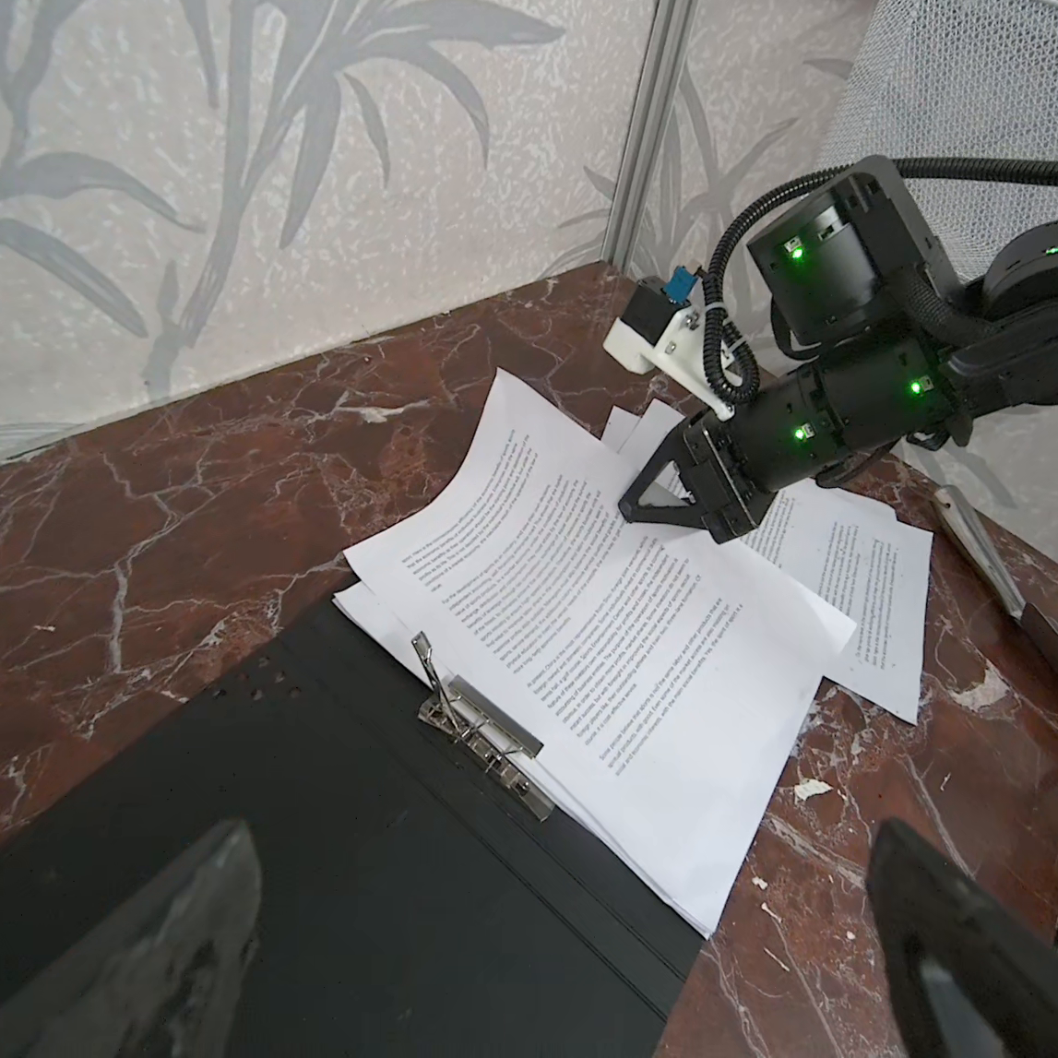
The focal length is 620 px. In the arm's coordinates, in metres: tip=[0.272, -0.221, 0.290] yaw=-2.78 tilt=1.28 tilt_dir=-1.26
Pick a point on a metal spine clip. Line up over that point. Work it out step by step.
Metal spine clip: pixel (457, 709)
Where the gripper would land: below the picture
Gap right in the picture ~ -0.014 m
Gap up in the picture ~ 0.168 m
Picture right, in the arm's axes = (cos(yaw), sin(yaw)) = (cos(-2.78), sin(-2.78)) = (-0.935, -0.354)
Picture up, in the arm's axes = (-sin(yaw), cos(yaw)) = (0.354, -0.935)
Move = gap right * picture right + gap up * picture up = -0.014 * (-0.935, -0.354) + 0.168 * (0.354, -0.935) = (0.073, -0.152) m
New position = tip + move = (0.272, -0.221) + (0.073, -0.152) = (0.345, -0.373) m
Length of the move = sqrt(0.073**2 + (-0.152)**2) = 0.169 m
Lined up before the move (within 0.02 m)? 0.169 >= 0.02, so no
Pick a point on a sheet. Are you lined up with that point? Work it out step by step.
Sheet: pixel (647, 648)
Where the gripper would land: below the picture
Gap right in the picture ~ 0.120 m
Gap up in the picture ~ 0.228 m
Picture right, in the arm's axes = (cos(yaw), sin(yaw)) = (cos(-2.78), sin(-2.78)) = (-0.935, -0.354)
Picture up, in the arm's axes = (-sin(yaw), cos(yaw)) = (0.354, -0.935)
Move = gap right * picture right + gap up * picture up = 0.120 * (-0.935, -0.354) + 0.228 * (0.354, -0.935) = (-0.031, -0.256) m
New position = tip + move = (0.272, -0.221) + (-0.031, -0.256) = (0.241, -0.477) m
Length of the move = sqrt((-0.031)**2 + (-0.256)**2) = 0.258 m
Lined up (within 0.02 m)? 0.258 >= 0.02, so no
